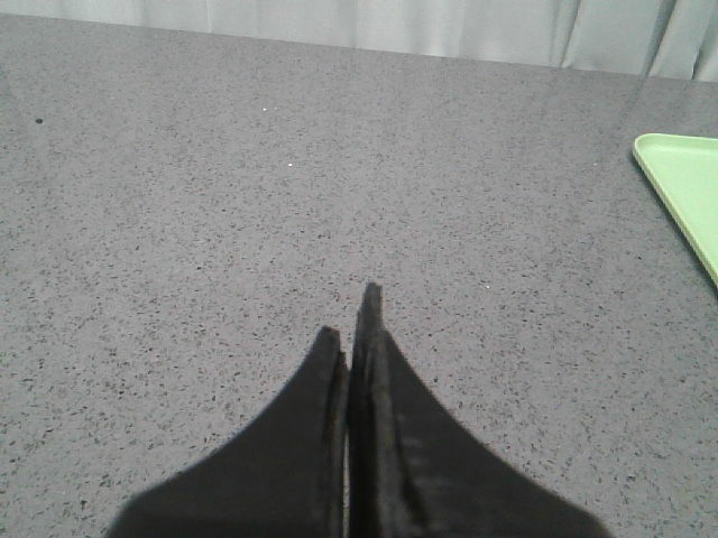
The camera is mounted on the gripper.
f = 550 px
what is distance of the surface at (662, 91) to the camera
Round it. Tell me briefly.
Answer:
The estimated depth of the surface at (662, 91) from the camera is 26 in.
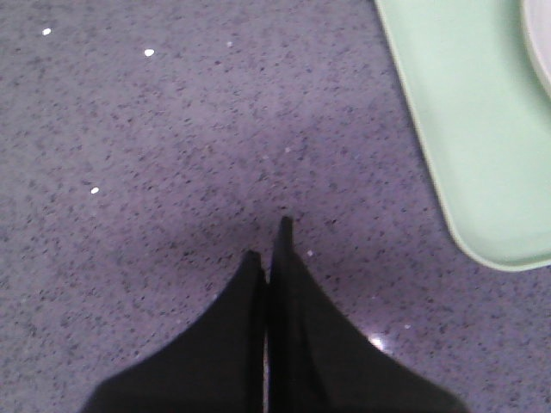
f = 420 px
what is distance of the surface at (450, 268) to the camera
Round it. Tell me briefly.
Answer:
The estimated depth of the surface at (450, 268) from the camera is 10 in.
